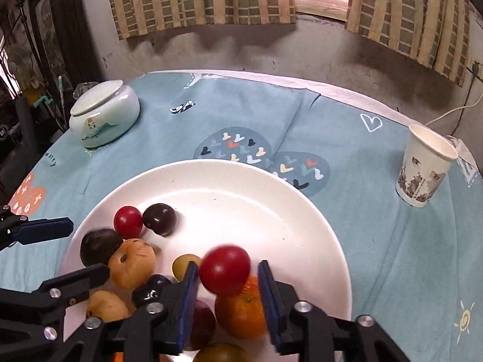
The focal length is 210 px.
Would you mind estimating how wide the red tomato near (225, 267) is?
~2.7 cm.

Give me the direct distance from the dark fruit near (99, 244) to the white plate near (223, 201).
~12.2 cm.

Distance of the red tomato near (225, 267) relative to the orange near (241, 316)?
~3.8 cm.

